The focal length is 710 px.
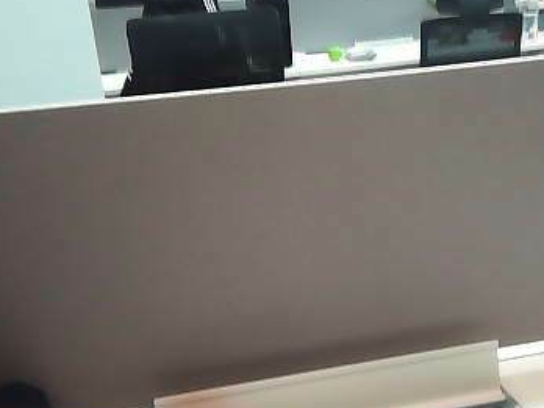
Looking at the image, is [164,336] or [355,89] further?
[164,336]

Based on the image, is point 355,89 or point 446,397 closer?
point 355,89

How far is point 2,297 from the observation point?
66.8 centimetres

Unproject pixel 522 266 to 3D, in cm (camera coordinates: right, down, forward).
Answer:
(27.5, 6.8, 76.6)

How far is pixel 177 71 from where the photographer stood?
4.753ft

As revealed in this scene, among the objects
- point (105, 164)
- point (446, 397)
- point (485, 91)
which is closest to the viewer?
point (105, 164)

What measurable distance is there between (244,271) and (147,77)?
2.676 feet

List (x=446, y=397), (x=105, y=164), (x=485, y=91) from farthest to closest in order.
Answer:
(x=446, y=397), (x=485, y=91), (x=105, y=164)

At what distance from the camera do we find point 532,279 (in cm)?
77.2

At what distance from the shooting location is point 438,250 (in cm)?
73.9

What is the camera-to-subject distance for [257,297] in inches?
28.24

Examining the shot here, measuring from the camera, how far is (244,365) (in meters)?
0.741

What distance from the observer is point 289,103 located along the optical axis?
659mm

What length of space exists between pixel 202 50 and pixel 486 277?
2.926 feet

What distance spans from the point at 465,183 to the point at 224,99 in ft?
0.853

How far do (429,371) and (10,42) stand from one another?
180.3 cm

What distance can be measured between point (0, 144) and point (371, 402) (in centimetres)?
44.1

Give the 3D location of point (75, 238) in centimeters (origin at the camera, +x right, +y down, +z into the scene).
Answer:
(-18.0, 3.2, 66.2)

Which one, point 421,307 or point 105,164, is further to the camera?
point 421,307

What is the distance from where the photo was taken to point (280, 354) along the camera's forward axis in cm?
74.4

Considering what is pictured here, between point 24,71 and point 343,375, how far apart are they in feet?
5.751

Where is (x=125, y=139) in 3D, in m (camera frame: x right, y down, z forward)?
(-0.130, -0.056, 0.643)

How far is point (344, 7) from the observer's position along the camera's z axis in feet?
12.268
